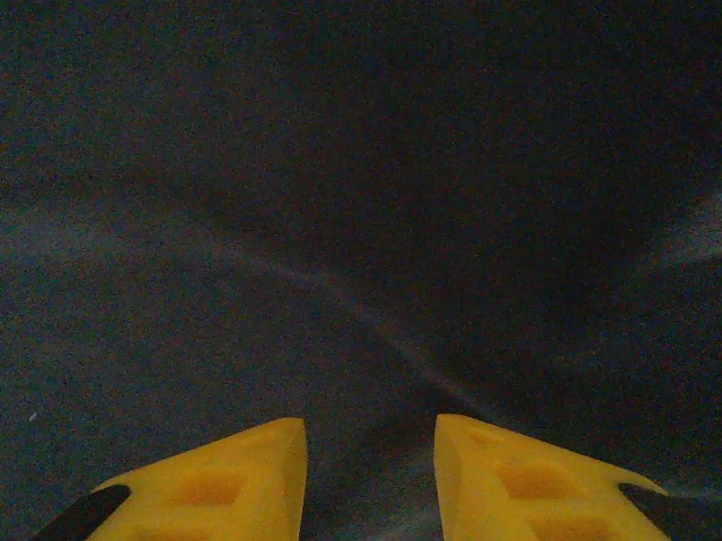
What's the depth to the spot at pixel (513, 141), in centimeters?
11.4cm.
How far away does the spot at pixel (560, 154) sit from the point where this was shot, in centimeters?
11.1cm.
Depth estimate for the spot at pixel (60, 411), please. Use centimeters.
20.1cm.
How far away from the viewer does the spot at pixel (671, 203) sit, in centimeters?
10.4cm.
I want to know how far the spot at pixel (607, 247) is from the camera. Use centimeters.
11.1cm.
